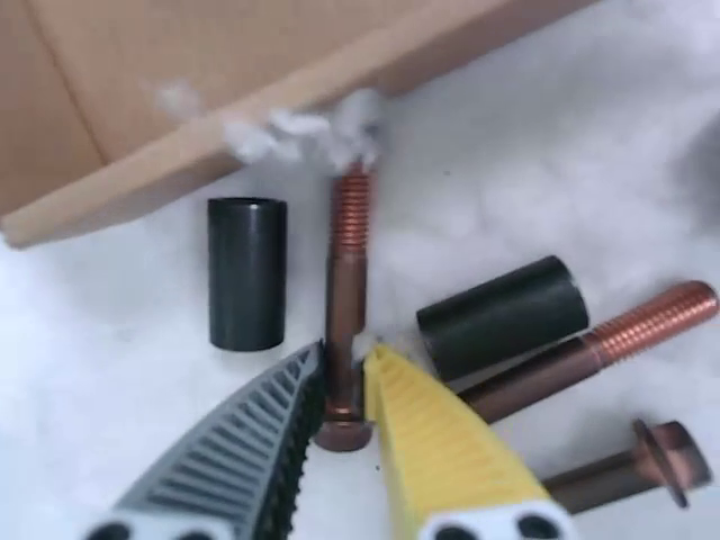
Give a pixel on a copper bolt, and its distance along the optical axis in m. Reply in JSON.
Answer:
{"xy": [349, 280], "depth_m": 0.122}

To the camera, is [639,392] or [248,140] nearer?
[248,140]

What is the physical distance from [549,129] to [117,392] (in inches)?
5.17

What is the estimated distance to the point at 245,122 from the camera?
0.267 feet

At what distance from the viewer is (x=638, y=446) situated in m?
0.120

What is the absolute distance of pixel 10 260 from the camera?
0.136 meters

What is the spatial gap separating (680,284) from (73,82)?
0.496ft

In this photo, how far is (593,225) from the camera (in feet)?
0.402

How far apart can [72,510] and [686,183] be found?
0.187 m

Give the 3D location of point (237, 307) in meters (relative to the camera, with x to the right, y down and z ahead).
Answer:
(-0.028, 0.008, 0.116)

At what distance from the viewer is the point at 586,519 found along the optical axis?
0.136m

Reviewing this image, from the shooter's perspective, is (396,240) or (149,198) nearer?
(149,198)

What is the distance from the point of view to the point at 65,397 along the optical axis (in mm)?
142

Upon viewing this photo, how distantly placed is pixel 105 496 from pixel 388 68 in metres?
0.141

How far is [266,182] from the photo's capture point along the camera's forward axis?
12.6cm

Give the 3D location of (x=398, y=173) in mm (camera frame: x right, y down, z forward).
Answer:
(9, -24, 124)

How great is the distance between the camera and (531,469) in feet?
0.443

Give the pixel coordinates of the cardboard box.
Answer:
(201,123)

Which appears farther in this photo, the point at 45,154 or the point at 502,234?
the point at 502,234
